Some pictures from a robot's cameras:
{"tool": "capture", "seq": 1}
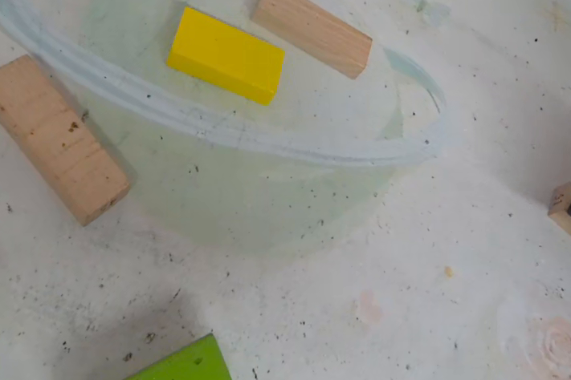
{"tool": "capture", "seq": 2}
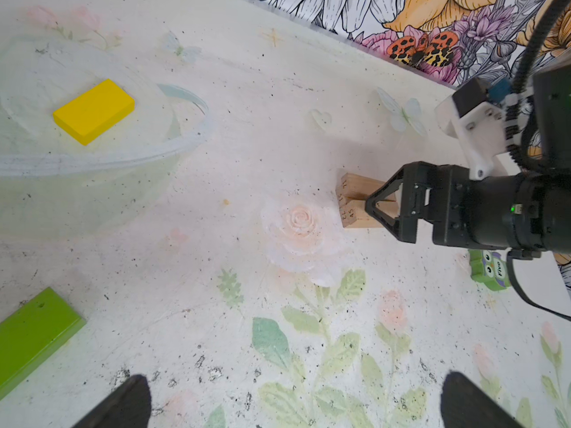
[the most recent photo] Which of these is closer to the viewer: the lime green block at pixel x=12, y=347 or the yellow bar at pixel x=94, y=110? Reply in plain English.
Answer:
That's the lime green block.
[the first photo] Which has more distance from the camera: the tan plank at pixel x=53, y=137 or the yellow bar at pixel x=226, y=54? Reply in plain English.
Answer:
The yellow bar is more distant.
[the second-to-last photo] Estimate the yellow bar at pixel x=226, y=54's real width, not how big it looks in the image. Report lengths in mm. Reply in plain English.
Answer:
33 millimetres or so.
